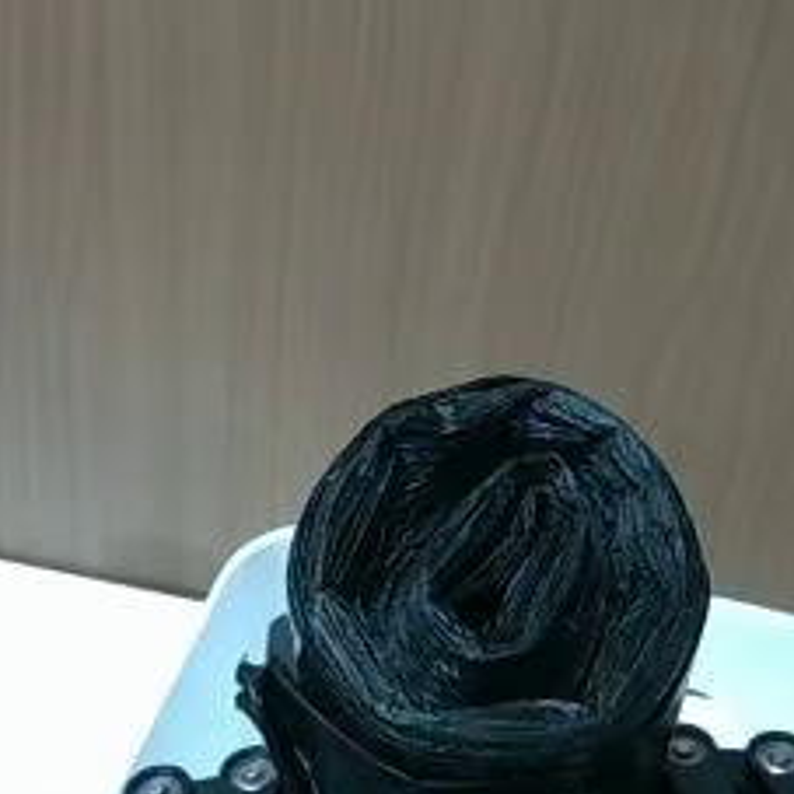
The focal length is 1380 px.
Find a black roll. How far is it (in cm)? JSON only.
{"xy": [459, 701], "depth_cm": 14.5}
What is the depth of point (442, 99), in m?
0.391
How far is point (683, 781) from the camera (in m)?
0.163
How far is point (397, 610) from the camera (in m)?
0.148
